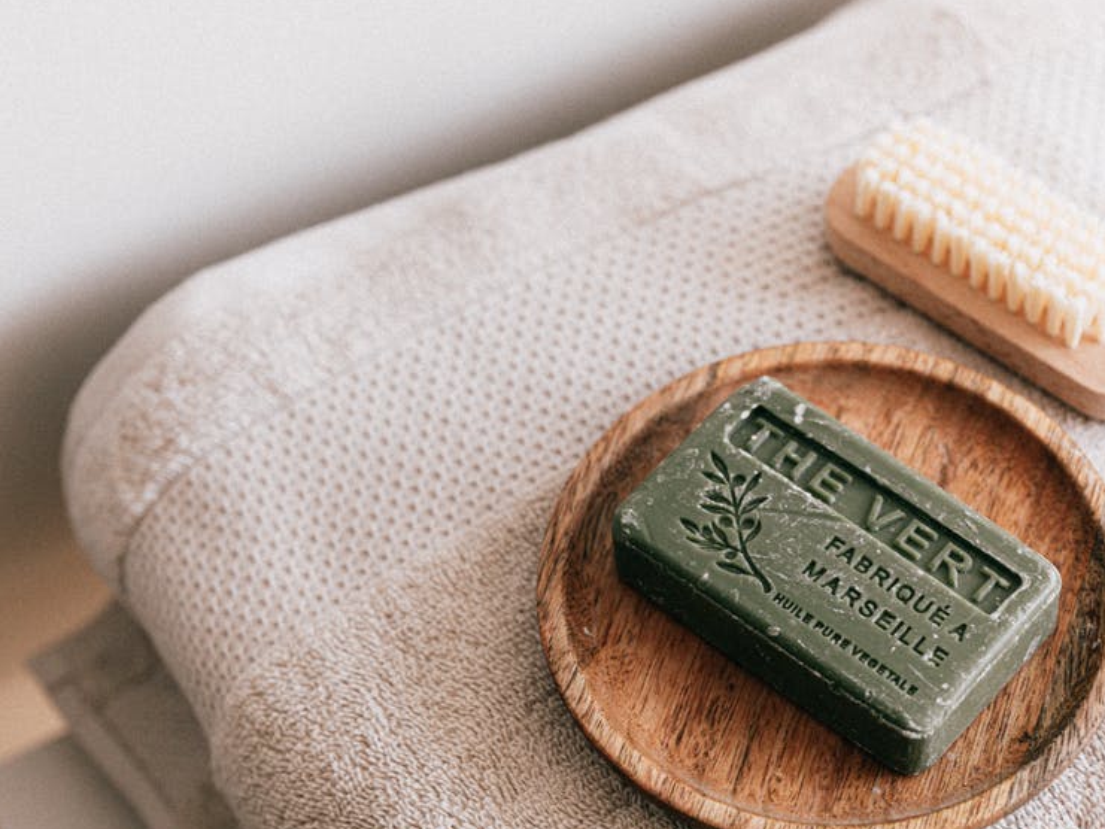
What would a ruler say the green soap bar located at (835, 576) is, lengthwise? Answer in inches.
3.5 in.
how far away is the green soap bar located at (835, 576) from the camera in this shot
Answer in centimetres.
39.0 cm.
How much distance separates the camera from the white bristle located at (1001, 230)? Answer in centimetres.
44.6 cm.
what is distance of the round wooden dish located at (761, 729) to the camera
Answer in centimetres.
39.5 cm.
